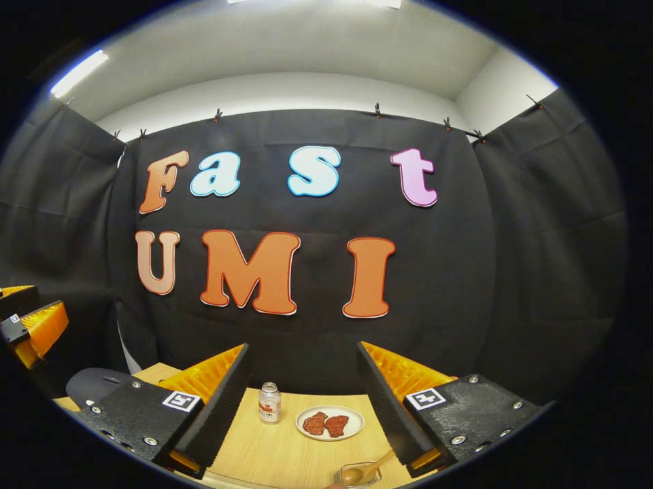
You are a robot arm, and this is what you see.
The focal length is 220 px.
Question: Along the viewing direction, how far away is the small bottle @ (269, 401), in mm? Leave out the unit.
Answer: 407

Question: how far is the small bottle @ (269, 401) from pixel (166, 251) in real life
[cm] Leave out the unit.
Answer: 71

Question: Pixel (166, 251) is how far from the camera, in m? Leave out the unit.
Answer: 0.69

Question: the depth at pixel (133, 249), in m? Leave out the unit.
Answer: 0.69

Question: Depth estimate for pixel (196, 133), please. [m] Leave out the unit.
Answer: 0.77

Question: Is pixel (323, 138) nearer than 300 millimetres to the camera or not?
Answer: no

